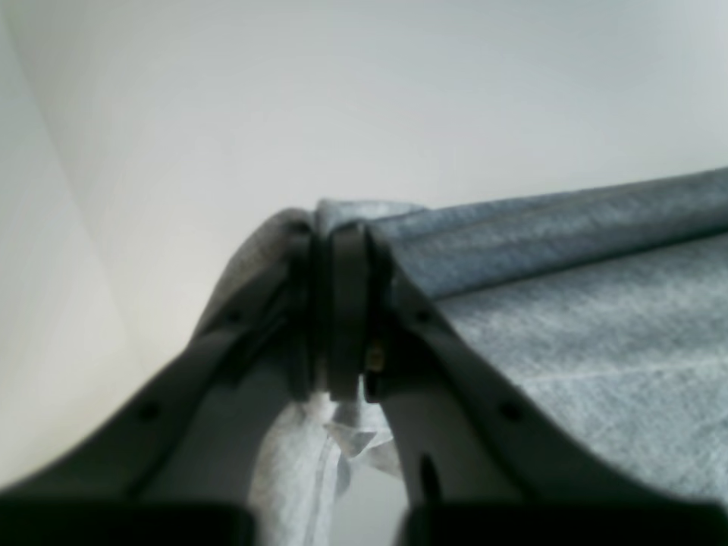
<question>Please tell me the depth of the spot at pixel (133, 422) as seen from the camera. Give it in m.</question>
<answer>roughly 0.058 m</answer>
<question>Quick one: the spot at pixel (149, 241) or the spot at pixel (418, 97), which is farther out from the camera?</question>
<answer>the spot at pixel (149, 241)</answer>
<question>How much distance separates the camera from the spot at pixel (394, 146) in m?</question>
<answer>roughly 0.492 m</answer>
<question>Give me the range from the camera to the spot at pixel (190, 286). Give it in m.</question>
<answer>roughly 0.621 m</answer>
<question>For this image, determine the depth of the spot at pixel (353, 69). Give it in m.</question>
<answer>roughly 0.458 m</answer>
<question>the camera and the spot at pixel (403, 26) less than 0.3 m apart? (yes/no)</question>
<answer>no</answer>
